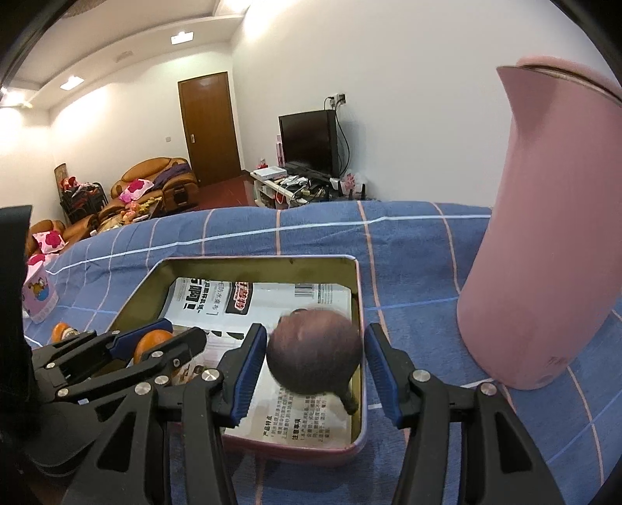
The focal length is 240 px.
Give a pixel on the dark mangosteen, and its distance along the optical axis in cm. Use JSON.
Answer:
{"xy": [315, 350], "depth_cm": 9.1}

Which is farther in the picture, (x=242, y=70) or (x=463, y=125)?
(x=242, y=70)

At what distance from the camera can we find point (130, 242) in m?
0.266

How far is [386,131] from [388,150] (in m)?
0.110

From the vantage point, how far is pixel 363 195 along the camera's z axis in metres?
1.217

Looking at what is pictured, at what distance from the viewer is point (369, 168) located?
1.310 meters

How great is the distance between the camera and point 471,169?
750 mm

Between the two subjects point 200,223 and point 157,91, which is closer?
point 200,223

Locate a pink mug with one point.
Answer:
(39,289)

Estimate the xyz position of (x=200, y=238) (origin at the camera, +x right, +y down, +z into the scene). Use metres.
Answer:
(-0.132, -0.034, 0.254)

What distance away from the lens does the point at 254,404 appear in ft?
0.466

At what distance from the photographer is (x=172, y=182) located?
262.7 centimetres

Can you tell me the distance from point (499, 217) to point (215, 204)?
3.315m

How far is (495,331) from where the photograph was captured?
13.1 centimetres

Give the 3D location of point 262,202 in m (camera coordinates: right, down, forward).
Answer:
(-0.506, -0.645, 2.288)

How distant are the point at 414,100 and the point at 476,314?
1110 millimetres

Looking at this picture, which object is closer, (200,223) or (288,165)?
(200,223)

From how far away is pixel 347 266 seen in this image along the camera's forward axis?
0.201 metres

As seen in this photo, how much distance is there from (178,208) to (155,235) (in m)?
3.082
